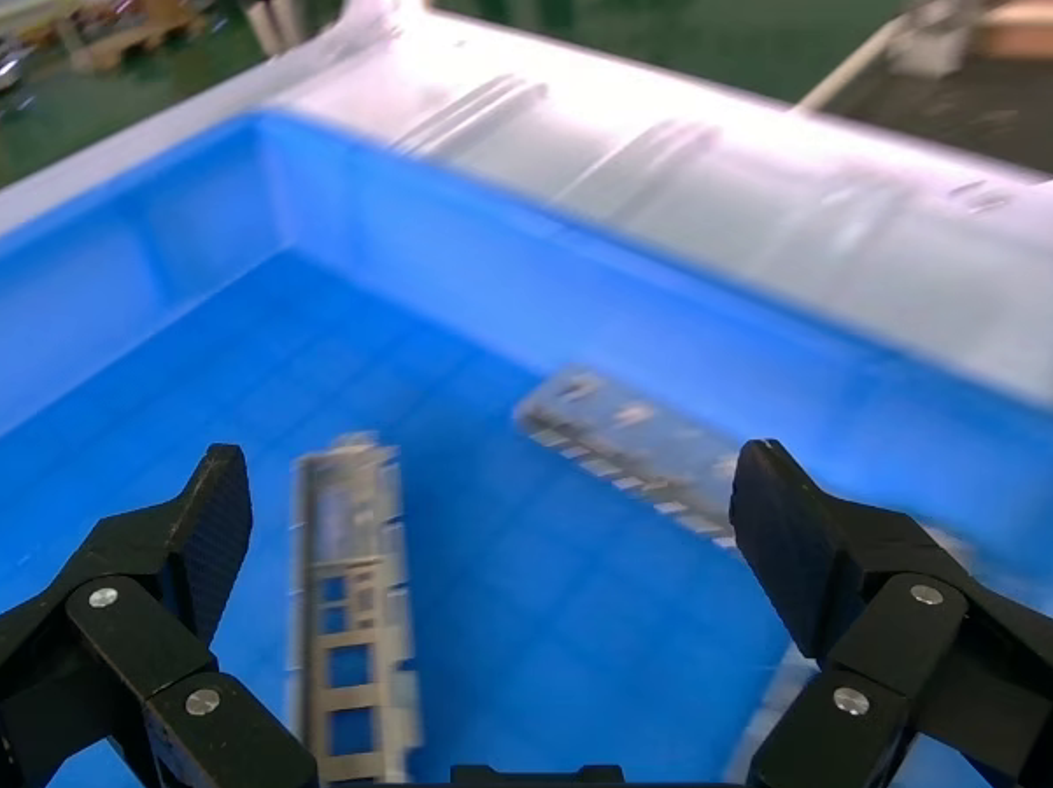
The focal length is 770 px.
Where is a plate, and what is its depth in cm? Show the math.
Location: (649, 445)
Edge pixels: (618, 487), (663, 407)
Size in pixels = sqrt((663 - 618)**2 + (487 - 407)**2) = 92 px
Physical size ~ 3.5 cm
Distance = focal length * physical size / size in pixels = 770 * 3.5 / 92 = 29.3 cm
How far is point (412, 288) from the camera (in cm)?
34.8
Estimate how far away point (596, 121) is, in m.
0.478
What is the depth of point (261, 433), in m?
0.307
